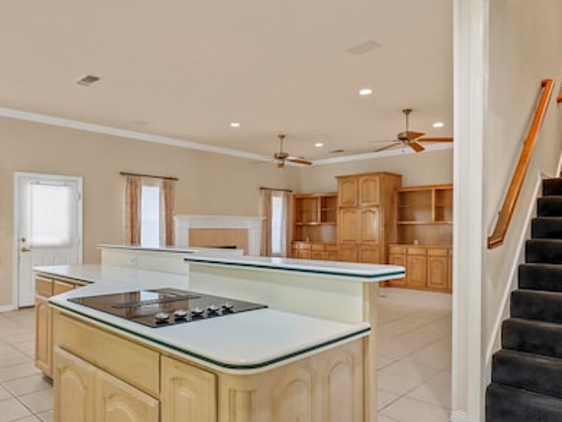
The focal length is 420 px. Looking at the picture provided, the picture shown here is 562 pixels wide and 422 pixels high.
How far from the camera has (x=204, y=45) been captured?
12.6 ft

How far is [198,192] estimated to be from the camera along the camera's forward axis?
328 inches

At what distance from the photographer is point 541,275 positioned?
328 cm

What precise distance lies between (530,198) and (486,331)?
1.62 meters

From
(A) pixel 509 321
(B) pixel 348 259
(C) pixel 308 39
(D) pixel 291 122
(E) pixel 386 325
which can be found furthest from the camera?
(B) pixel 348 259

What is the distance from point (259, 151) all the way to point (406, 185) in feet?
10.3

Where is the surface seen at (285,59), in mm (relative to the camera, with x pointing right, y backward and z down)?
(28, -4216, -1493)

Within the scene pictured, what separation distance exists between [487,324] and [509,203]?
816 mm

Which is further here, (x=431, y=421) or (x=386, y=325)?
(x=386, y=325)

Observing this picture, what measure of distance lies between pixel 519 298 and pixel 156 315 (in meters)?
2.70

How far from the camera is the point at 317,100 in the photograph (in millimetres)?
5576

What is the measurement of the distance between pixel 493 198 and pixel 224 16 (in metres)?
2.41

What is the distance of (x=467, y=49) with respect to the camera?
274cm

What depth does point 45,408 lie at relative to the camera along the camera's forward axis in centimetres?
273

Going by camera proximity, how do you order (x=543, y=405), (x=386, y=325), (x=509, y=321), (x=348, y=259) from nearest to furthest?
(x=543, y=405)
(x=509, y=321)
(x=386, y=325)
(x=348, y=259)

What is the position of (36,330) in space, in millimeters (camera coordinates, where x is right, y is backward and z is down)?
(-1984, -3230, 967)

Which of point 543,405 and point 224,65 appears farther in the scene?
point 224,65

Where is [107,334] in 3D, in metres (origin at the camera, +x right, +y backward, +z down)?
(-0.68, -1.58, 0.48)

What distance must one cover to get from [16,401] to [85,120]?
15.2 ft

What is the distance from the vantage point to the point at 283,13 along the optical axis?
3309mm

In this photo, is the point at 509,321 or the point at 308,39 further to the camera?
the point at 308,39

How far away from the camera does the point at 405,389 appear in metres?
3.30

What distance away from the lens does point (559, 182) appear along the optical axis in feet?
13.5
